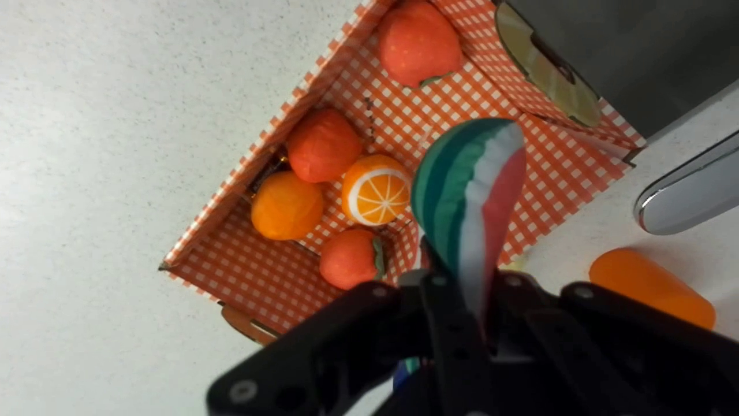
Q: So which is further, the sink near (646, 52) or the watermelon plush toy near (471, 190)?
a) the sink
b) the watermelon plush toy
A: a
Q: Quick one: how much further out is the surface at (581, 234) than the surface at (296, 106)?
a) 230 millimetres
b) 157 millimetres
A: b
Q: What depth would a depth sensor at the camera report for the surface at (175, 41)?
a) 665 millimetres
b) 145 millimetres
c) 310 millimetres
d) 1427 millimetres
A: c
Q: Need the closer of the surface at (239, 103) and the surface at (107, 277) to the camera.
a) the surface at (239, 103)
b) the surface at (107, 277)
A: a
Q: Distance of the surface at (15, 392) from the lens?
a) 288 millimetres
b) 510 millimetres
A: b
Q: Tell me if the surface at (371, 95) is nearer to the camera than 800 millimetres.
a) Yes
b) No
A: a
